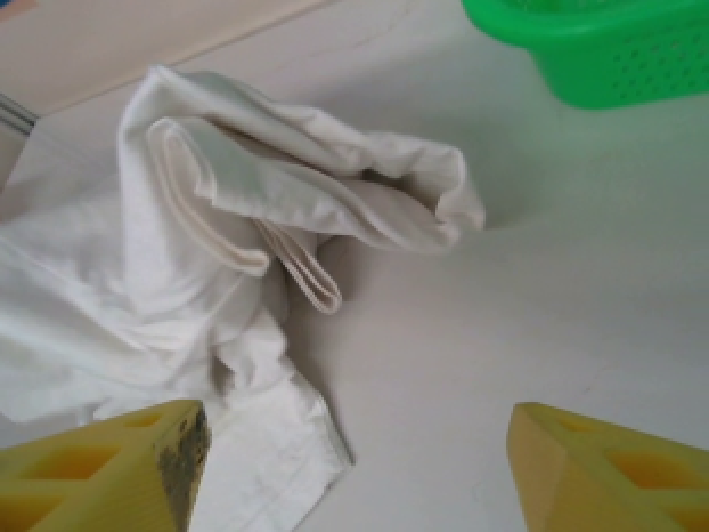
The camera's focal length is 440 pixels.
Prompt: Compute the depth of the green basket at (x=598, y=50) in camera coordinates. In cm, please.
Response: 20.0

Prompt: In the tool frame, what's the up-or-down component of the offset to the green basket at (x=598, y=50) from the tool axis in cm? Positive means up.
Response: 7.2

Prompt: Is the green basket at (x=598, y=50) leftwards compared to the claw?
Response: no

